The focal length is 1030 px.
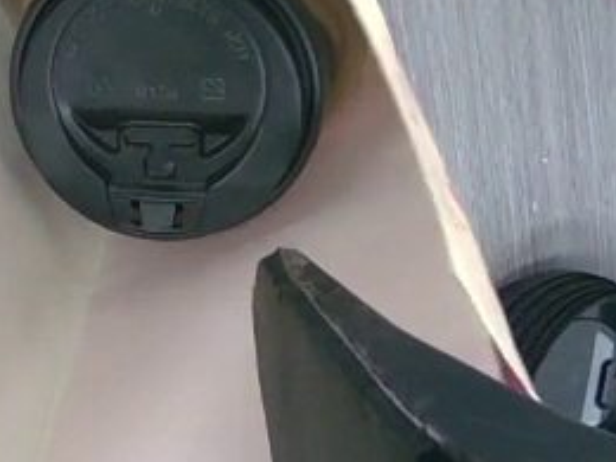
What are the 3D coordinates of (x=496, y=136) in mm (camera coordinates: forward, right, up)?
(475, 80, 43)

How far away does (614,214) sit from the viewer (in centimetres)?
51.5

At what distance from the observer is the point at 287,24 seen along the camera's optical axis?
289 millimetres

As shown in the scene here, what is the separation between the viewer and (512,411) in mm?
92

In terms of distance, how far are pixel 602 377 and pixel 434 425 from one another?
0.427 metres

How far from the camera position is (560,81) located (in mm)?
480

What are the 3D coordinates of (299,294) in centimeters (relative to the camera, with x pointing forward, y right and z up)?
(12.1, -0.1, -0.7)

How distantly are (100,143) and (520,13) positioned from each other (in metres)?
0.235

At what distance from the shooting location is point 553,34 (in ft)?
1.544

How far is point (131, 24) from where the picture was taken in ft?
0.923

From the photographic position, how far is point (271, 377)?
13.4 cm

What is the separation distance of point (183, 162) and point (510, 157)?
22.4 centimetres

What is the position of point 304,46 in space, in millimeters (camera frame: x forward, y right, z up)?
(292, -2, 52)

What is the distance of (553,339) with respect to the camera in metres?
0.457

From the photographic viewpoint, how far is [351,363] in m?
0.100
